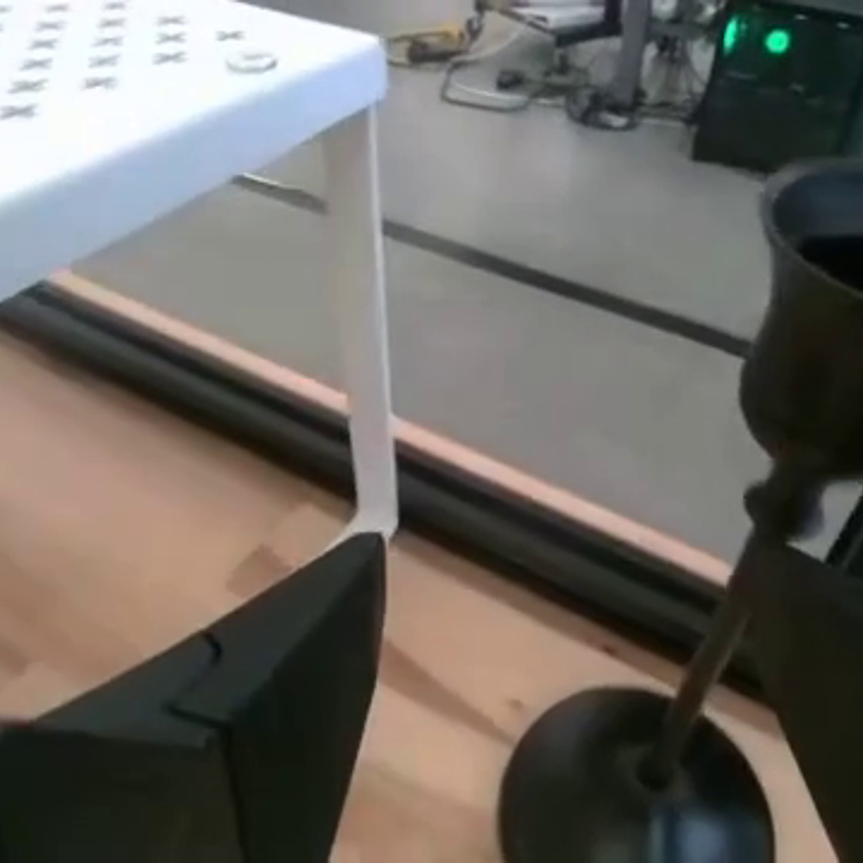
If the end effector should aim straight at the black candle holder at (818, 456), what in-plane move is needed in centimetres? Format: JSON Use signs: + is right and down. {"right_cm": 3, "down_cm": -2}
